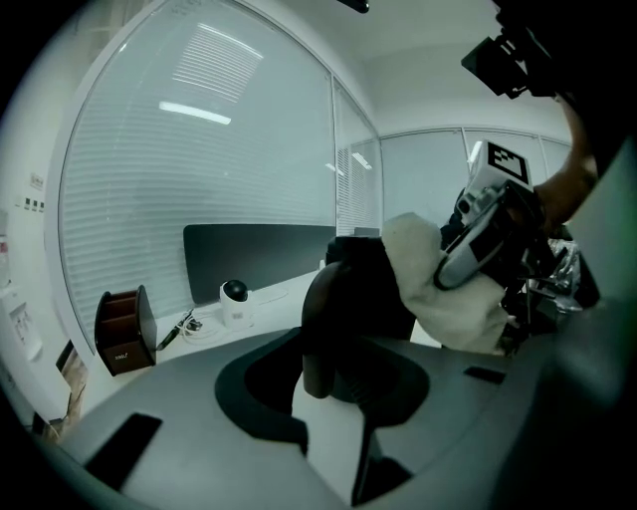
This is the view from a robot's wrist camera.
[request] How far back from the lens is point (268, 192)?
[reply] Around 23 in
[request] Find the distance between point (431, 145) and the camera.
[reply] Around 53 in
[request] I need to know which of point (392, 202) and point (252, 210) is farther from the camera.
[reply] Point (392, 202)
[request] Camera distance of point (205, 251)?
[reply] Around 15 in
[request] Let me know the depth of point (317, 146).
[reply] Around 30 in
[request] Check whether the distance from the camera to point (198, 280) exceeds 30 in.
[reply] No
